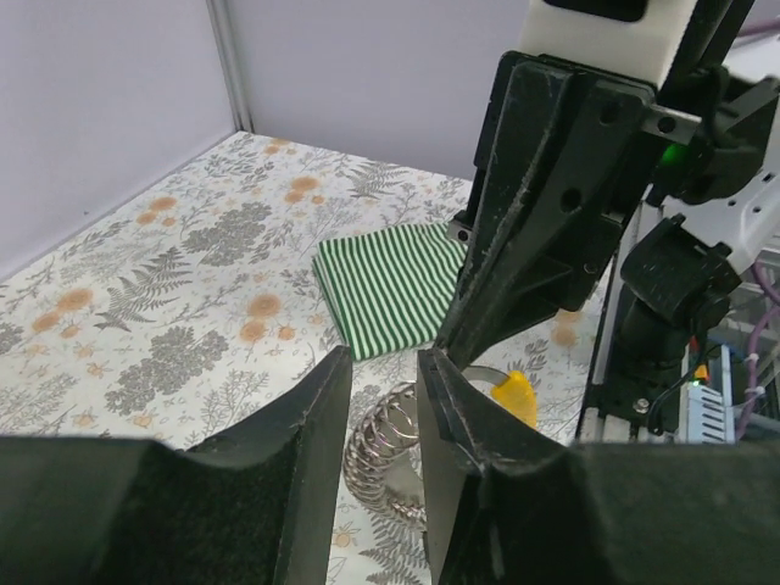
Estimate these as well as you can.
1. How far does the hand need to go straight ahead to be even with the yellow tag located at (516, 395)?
20 millimeters.
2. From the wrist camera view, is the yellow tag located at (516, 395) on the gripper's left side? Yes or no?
No.
